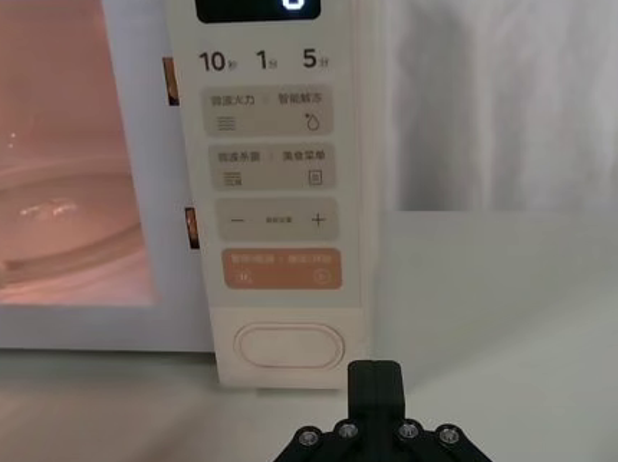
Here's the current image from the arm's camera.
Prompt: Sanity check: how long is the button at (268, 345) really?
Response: Maybe 5.8 cm.

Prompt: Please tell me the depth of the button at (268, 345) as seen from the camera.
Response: I'd estimate 29.6 cm.

